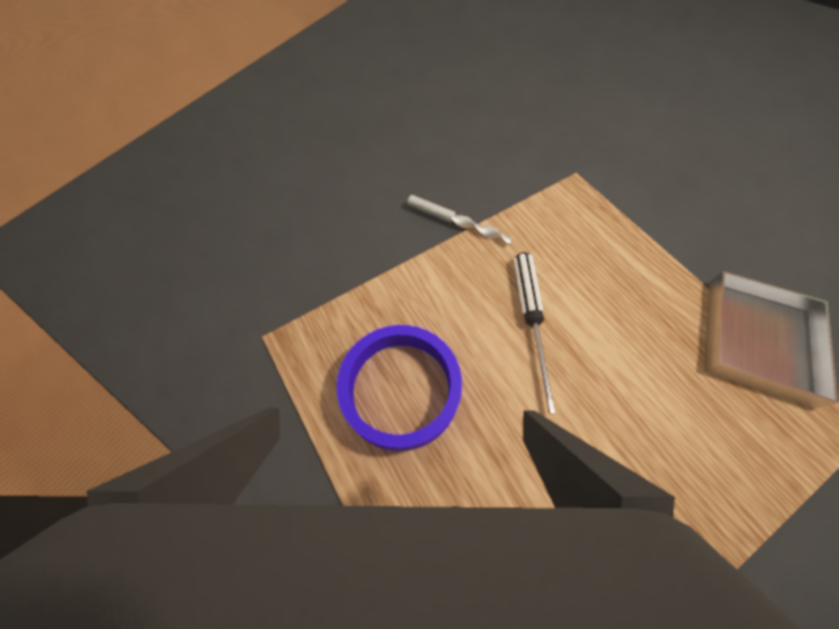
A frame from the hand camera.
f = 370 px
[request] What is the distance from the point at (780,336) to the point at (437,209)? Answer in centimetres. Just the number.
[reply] 32
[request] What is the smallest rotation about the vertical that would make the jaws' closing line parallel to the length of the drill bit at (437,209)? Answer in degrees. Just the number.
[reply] 28
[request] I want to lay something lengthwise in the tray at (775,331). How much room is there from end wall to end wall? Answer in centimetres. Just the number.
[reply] 9
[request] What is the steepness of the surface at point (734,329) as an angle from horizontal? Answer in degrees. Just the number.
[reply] 0
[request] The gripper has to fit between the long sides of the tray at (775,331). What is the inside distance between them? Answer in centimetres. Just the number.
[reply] 8
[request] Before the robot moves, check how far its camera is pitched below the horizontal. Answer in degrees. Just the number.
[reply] 63
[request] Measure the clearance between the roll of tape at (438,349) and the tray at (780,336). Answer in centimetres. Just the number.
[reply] 20
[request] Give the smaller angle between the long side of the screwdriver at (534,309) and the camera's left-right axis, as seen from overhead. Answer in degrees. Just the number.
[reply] 88
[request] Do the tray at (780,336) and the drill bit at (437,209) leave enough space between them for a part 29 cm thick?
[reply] no
